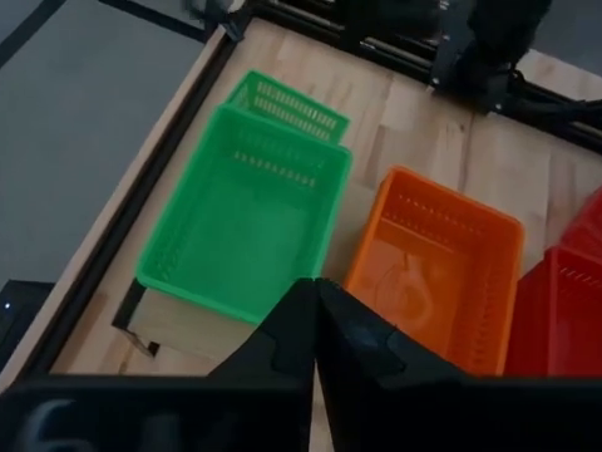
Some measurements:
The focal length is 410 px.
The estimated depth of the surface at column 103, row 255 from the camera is 0.437 m.
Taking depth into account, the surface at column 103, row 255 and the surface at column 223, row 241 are 0.200 m apart.
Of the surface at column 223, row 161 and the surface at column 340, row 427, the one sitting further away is the surface at column 223, row 161.
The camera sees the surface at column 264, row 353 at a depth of 0.065 m.
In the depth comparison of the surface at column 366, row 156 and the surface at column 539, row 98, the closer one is the surface at column 366, row 156.
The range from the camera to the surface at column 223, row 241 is 0.316 m.
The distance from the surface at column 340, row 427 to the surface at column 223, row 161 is 0.283 m.
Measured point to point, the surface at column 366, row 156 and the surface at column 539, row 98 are 0.344 m apart.
